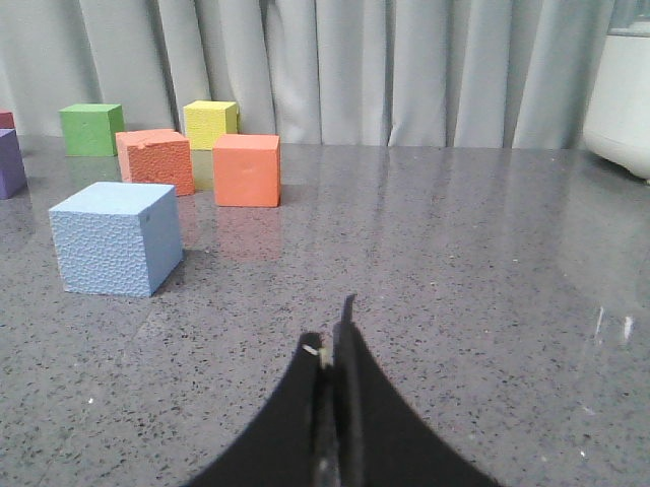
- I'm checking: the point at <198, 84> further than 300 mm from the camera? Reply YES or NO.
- YES
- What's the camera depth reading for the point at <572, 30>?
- ~693 mm
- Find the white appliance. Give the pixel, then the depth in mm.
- <622, 95>, 594 mm
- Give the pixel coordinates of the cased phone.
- I can't see the cased phone here.
